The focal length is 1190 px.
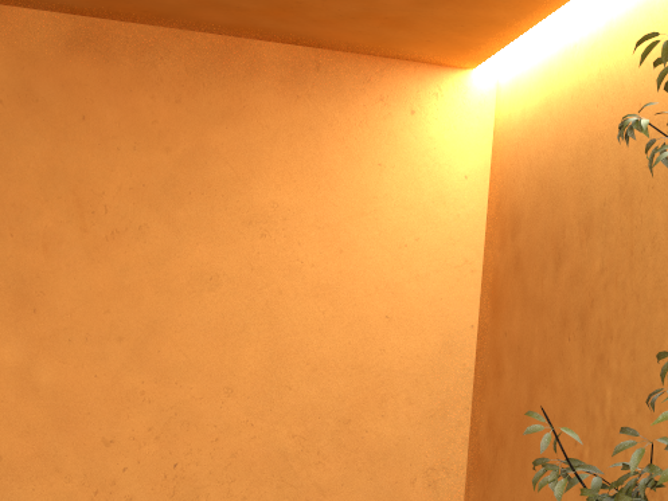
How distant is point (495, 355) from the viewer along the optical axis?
5459mm

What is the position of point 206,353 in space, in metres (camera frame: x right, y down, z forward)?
(-0.59, 0.48, 5.61)

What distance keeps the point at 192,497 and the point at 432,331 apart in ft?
4.49

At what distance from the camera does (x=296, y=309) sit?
5.68m

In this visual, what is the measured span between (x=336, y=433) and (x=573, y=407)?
5.27 feet

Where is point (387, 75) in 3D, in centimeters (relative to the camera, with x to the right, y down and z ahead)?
(26, -84, 579)

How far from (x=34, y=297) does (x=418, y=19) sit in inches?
83.1

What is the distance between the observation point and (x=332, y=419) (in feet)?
18.6

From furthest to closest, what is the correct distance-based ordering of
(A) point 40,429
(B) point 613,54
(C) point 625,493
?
1. (A) point 40,429
2. (B) point 613,54
3. (C) point 625,493

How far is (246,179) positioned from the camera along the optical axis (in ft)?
18.6

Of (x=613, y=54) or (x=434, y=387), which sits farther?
(x=434, y=387)

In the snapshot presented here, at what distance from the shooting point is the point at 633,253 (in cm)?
394

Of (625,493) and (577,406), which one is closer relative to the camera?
(625,493)

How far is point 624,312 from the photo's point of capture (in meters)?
3.97

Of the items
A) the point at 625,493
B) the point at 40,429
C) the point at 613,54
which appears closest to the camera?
the point at 625,493

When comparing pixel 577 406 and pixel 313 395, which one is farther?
pixel 313 395

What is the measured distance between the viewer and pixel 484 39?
17.1ft

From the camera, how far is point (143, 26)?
18.5 feet

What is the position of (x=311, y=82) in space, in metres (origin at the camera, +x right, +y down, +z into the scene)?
(-0.10, -0.79, 5.73)

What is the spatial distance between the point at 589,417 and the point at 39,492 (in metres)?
2.62

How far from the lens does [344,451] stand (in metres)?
5.68

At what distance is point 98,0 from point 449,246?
1931 mm

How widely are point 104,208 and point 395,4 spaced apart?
5.53ft
